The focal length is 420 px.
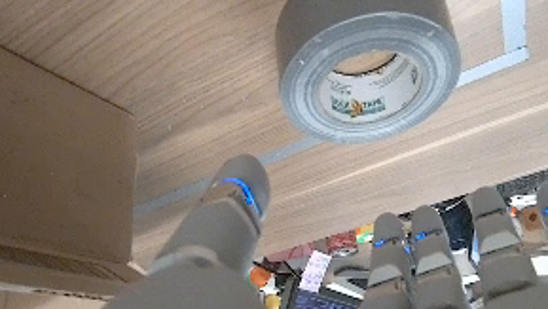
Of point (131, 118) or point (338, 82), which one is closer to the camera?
point (338, 82)

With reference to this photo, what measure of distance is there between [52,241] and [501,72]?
1.327 feet

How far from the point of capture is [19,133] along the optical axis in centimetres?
32.9

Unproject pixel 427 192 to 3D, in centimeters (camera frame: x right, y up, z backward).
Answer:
(23.1, -5.2, -59.9)

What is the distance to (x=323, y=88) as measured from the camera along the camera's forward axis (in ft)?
1.14

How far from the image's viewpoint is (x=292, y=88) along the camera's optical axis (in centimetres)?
32.0

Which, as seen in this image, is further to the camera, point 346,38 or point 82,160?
point 82,160

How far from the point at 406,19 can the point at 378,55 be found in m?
0.10

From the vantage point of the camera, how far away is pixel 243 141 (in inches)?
18.27

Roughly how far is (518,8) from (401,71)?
0.339ft

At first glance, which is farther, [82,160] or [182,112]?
[182,112]

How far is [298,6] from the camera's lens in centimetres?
30.4

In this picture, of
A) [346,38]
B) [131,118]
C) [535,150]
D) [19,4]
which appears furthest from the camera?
[535,150]

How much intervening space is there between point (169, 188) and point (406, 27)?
1.169 feet

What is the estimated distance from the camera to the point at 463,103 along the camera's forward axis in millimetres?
427

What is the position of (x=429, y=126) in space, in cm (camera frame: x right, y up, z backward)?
(17.7, 2.9, -46.0)

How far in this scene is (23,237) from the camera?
30.3 cm

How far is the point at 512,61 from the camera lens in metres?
0.38

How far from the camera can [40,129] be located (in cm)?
34.2

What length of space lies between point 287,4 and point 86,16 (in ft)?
0.46

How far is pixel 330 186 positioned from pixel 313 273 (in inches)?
13.51

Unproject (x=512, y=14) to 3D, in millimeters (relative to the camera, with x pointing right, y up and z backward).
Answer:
(197, 106, -333)

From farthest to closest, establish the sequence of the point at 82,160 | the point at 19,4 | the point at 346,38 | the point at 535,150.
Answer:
the point at 535,150 → the point at 82,160 → the point at 19,4 → the point at 346,38
